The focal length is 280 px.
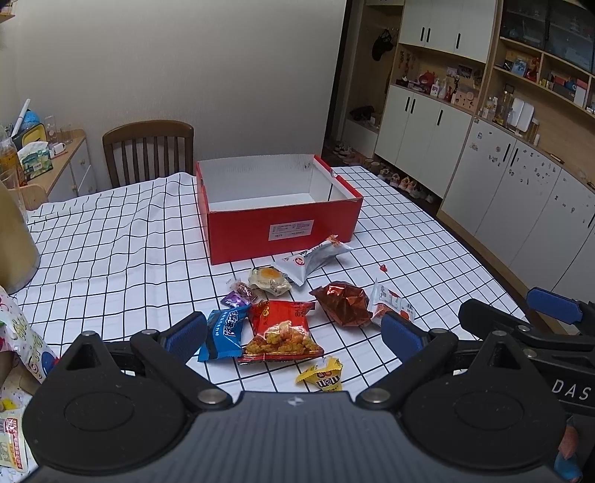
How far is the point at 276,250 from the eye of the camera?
49.3 cm

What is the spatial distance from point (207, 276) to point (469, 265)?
1.832 ft

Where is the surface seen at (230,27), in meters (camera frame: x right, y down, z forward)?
(-0.286, -0.984, 0.924)

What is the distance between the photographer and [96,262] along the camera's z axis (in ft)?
1.373

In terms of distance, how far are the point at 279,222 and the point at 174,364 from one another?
385 millimetres

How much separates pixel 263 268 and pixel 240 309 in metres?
0.093

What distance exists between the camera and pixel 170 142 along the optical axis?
1.117 metres

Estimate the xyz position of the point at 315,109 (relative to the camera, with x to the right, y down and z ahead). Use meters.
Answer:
(0.118, -0.759, 1.390)

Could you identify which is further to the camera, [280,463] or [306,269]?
[306,269]

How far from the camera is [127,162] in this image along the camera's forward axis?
1.103 metres

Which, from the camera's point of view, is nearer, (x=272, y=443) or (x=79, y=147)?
(x=272, y=443)

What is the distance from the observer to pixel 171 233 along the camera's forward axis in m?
0.507

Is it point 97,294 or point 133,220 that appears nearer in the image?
point 97,294

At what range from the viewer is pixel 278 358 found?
1.030 ft

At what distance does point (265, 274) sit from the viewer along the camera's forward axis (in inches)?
16.41

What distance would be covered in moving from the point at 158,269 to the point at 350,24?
11.088 ft

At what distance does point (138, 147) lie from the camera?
1.086 metres

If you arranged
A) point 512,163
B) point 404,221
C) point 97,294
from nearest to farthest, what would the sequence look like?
point 97,294 → point 404,221 → point 512,163

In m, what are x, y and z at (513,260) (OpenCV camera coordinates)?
(1.636, 0.093, 1.602)

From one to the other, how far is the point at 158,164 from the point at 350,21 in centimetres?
283.3

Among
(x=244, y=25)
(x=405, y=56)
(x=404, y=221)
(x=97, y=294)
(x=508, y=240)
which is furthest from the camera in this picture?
(x=405, y=56)

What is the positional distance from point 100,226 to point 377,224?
2.045ft

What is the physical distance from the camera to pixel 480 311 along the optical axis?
126 millimetres
